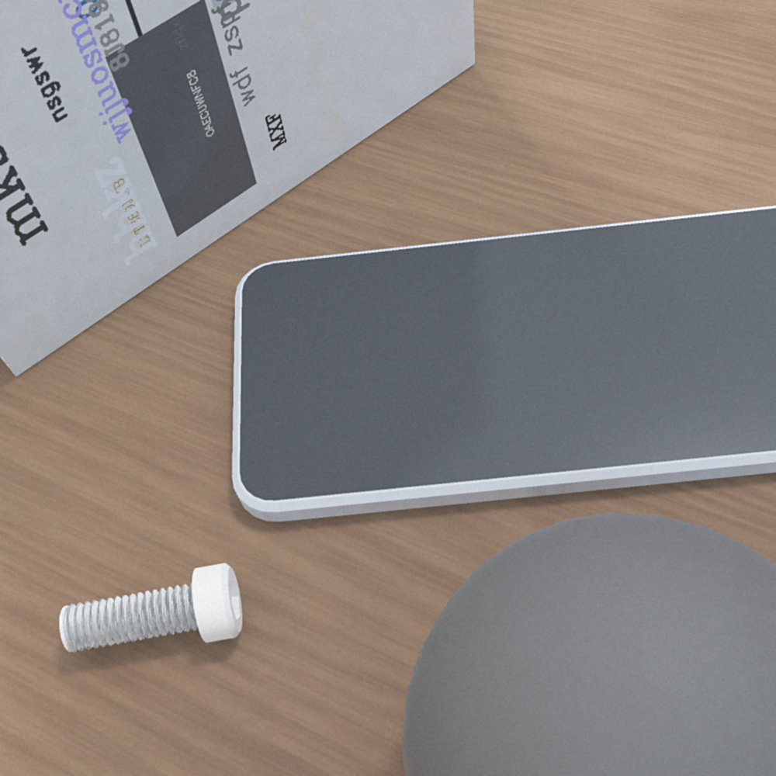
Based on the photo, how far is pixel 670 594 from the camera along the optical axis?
147 mm

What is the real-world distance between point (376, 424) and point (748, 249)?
0.101m

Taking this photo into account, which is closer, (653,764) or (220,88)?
(653,764)

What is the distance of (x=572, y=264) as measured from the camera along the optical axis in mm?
260

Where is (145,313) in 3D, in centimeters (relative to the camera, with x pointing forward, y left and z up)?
(27.4, 6.3, 2.0)

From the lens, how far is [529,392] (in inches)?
9.49

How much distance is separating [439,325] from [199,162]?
7.3cm

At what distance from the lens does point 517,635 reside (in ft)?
0.490

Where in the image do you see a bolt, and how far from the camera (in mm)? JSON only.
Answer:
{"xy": [158, 613], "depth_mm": 218}

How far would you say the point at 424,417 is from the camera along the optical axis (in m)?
0.240

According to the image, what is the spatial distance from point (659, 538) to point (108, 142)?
15.4 centimetres

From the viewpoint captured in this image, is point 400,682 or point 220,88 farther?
point 220,88

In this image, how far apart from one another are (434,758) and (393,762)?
59 millimetres

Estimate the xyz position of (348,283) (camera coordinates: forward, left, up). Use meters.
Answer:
(0.263, 0.010, 0.026)

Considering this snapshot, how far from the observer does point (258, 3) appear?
243mm

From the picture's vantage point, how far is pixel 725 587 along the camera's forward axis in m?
0.149

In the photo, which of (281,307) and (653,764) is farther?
(281,307)

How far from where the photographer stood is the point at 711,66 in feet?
0.996
